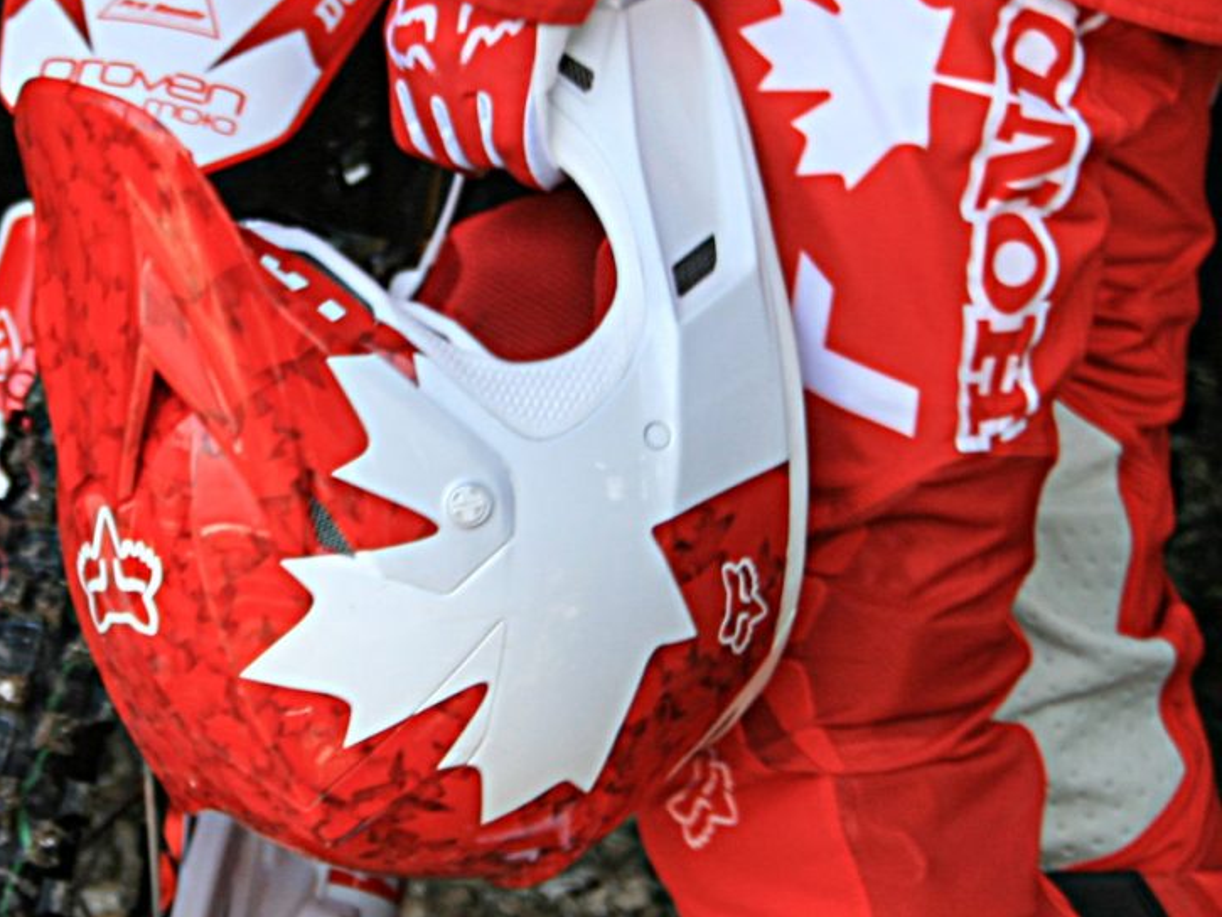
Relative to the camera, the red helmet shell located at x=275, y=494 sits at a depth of 1.3 m.
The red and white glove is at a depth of 1.4 m.
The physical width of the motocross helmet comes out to 0.3 m.
